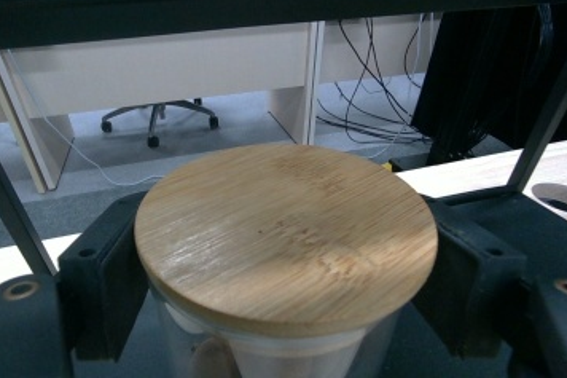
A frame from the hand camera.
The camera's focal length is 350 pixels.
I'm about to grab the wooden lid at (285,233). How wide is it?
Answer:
about 54 millimeters
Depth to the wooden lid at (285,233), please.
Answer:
about 63 millimeters
